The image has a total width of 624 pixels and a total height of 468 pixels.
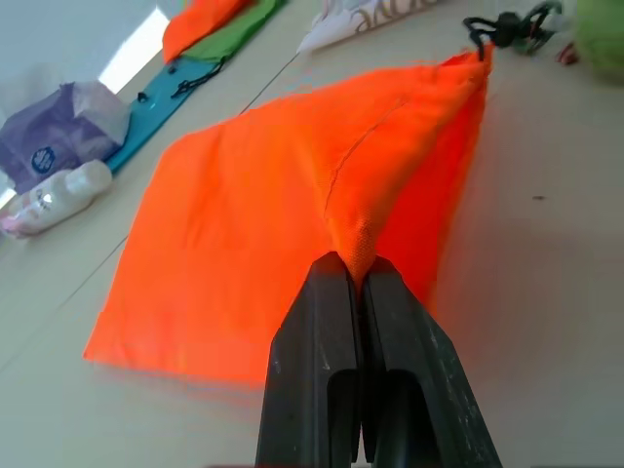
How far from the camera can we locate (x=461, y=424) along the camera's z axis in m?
0.06

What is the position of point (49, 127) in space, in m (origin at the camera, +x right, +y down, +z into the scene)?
(-0.258, -0.110, 0.375)

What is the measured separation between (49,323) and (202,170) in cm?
15.8

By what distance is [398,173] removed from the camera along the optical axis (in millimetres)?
103

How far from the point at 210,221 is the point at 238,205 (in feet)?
0.06

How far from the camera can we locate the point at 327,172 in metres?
0.12

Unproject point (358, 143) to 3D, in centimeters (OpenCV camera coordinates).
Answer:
(1.4, -2.9, 11.7)

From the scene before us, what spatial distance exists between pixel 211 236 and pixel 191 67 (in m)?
0.31

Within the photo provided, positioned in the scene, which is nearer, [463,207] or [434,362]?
[434,362]

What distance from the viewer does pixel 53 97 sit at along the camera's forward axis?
14.95 inches

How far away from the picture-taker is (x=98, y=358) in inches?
7.65

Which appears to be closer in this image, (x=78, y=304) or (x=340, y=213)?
(x=340, y=213)

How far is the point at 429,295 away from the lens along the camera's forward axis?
115mm

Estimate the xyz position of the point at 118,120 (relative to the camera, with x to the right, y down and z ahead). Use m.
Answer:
(-0.209, -0.128, 0.414)

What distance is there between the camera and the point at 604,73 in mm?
133

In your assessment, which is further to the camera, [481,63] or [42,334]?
[42,334]

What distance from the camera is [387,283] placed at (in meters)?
0.08

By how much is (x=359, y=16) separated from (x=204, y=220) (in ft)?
0.56

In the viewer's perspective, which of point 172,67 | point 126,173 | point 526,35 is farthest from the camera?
point 172,67

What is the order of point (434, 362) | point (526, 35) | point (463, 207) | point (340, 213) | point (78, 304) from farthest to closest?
point (78, 304) > point (526, 35) > point (463, 207) > point (340, 213) > point (434, 362)

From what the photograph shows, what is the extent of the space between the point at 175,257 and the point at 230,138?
0.230 feet

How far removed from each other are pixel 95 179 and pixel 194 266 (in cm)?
22.0

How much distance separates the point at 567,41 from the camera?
5.93 inches
